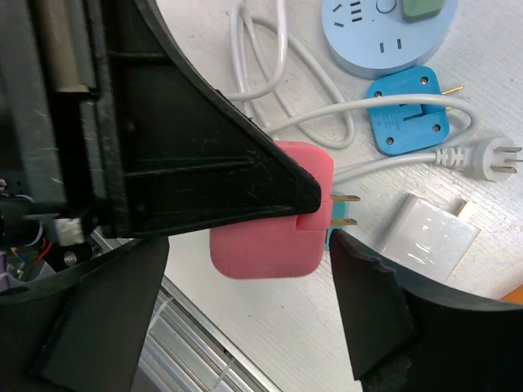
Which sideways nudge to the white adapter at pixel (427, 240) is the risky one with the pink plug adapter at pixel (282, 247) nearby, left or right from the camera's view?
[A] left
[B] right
A
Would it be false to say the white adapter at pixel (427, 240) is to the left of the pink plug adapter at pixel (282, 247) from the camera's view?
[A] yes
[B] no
A
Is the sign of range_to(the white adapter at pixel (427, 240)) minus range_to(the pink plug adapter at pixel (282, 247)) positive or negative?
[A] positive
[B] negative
A
